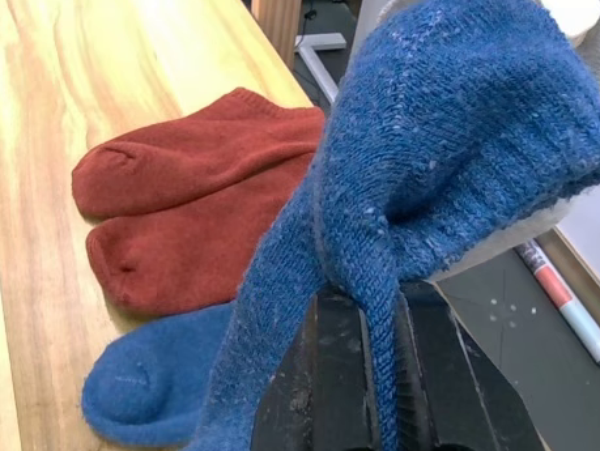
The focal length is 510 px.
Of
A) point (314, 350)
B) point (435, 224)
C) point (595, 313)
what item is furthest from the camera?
point (595, 313)

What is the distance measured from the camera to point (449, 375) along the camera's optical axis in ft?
0.217

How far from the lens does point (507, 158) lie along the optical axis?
87 mm

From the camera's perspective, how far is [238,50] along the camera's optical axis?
479 millimetres

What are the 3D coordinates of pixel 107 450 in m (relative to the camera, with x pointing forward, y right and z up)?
(0.239, -0.089, -0.104)

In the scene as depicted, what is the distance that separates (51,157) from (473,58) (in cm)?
33.6

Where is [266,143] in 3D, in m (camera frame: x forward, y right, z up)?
(0.383, -0.025, 0.061)

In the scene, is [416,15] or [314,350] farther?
[416,15]

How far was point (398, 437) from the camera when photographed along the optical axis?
0.070 metres

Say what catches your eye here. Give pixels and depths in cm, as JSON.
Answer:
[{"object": "marker", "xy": [566, 305], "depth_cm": 108.3}]

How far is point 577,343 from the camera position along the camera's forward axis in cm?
107.6

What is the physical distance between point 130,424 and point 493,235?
0.200m

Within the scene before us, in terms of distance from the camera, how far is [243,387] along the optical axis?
0.110m

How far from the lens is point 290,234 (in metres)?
0.103

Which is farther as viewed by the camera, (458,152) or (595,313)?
(595,313)

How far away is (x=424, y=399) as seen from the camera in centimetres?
6.4

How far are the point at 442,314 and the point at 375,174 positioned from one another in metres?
0.025

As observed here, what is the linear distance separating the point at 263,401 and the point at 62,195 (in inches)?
12.19
